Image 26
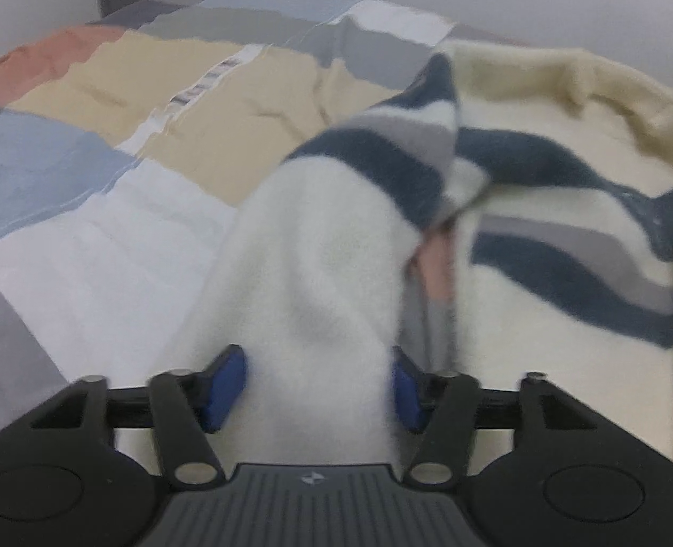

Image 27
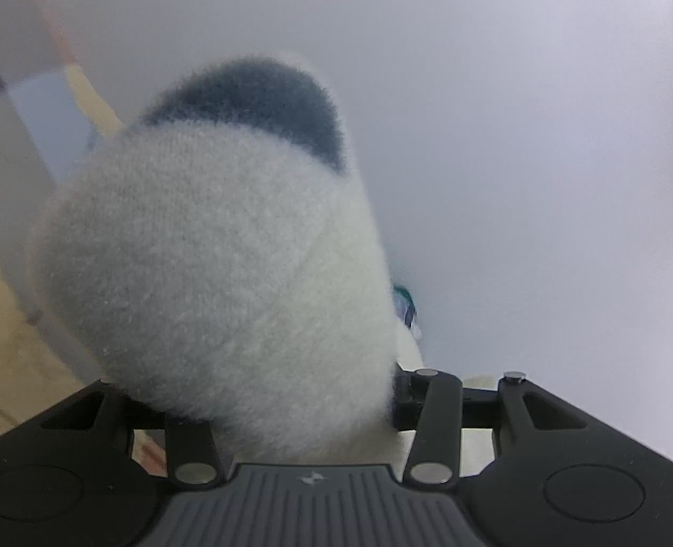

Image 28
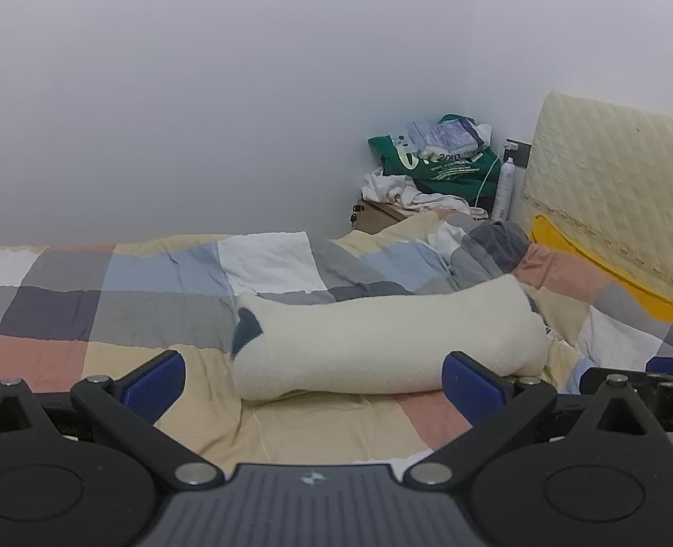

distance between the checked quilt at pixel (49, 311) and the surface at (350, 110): 46.2 inches
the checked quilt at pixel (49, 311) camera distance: 22.3 inches
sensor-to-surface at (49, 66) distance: 35.4 inches
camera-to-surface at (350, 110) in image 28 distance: 53.6 inches
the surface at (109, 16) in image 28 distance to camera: 35.9 inches
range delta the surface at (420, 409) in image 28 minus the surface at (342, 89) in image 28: -31.7 inches
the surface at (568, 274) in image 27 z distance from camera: 53.3 inches
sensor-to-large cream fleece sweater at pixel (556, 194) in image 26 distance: 9.3 inches
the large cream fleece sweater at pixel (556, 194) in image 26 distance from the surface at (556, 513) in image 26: 9.3 inches
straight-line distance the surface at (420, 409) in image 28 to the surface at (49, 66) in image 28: 54.2 inches
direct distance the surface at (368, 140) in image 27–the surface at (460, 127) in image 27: 12.0 inches
